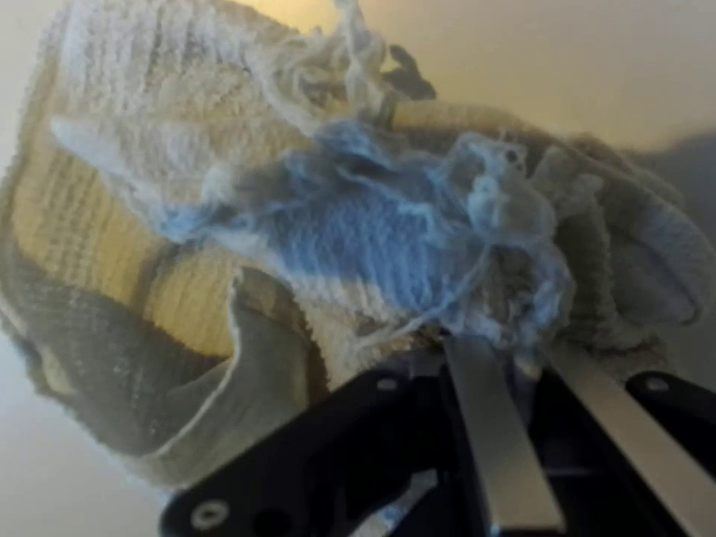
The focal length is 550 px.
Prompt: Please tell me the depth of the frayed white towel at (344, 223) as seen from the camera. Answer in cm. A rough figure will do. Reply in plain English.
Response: Relative to the camera, the frayed white towel at (344, 223) sits at a depth of 13cm.

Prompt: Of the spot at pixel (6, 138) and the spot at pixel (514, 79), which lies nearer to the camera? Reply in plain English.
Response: Of the spot at pixel (514, 79) and the spot at pixel (6, 138), the one nearer the lens is the spot at pixel (514, 79).

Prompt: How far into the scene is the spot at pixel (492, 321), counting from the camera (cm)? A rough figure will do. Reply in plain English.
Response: Judging by eye, the spot at pixel (492, 321) is 12cm from the camera.

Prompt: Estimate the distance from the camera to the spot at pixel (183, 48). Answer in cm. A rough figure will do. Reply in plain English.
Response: From the lens, the spot at pixel (183, 48) is about 14cm away.

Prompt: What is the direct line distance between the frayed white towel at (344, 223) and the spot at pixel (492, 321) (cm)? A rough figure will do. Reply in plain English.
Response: In the real scene, the frayed white towel at (344, 223) and the spot at pixel (492, 321) are separated by 4cm, point to point.

